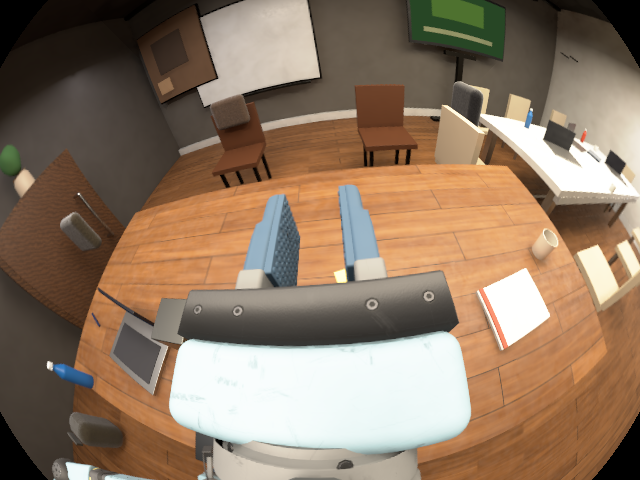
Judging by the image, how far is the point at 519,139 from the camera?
1112mm

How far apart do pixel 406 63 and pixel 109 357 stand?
453.2cm

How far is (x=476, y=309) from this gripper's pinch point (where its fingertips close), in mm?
628

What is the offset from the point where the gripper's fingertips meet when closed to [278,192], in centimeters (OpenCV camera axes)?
(-18.4, -19.8, 82.3)

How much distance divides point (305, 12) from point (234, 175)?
2.608 metres

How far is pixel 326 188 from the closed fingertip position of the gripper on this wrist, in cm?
81.7

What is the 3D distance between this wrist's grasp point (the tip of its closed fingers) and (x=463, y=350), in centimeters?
58.2

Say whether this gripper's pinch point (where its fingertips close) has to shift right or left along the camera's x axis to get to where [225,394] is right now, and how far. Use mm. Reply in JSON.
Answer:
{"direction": "left", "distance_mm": 25}

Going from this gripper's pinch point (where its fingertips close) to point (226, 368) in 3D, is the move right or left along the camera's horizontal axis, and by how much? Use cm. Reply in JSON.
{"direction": "left", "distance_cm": 2.6}

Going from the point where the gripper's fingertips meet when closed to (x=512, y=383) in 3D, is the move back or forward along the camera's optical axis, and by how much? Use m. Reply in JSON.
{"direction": "forward", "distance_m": 0.206}

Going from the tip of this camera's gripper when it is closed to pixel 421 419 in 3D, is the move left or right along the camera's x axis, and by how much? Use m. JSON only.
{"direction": "right", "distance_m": 0.026}

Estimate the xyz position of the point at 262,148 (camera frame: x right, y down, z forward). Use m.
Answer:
(-0.573, -0.911, 1.999)

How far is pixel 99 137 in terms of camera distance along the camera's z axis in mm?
1660

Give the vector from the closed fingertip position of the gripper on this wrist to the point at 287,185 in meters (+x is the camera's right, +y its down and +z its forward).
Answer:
(-0.148, -0.235, 0.846)

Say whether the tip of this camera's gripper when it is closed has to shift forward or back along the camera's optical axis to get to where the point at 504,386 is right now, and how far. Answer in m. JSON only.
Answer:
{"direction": "forward", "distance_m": 0.210}

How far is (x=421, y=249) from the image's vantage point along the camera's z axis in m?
0.662

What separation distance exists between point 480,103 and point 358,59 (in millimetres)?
2483

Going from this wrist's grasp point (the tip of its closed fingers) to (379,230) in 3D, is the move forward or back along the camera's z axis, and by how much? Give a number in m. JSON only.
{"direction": "forward", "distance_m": 0.606}

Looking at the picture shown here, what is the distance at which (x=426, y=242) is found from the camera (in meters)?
0.676

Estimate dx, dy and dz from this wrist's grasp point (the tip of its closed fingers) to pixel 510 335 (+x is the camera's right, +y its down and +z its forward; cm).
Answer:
(54.5, 28.8, 28.3)
